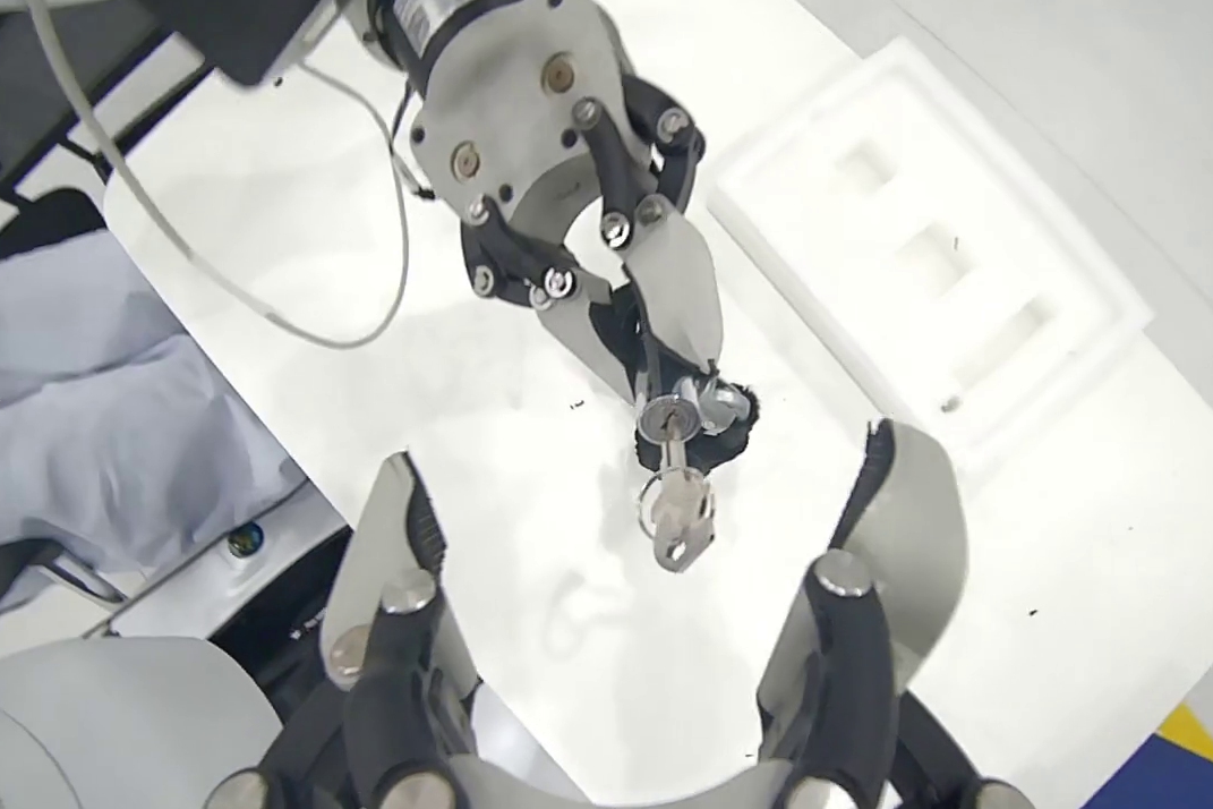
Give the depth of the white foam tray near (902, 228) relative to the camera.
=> 43.3 cm from the camera.
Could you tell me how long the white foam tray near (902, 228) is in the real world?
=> Around 32.9 cm long.
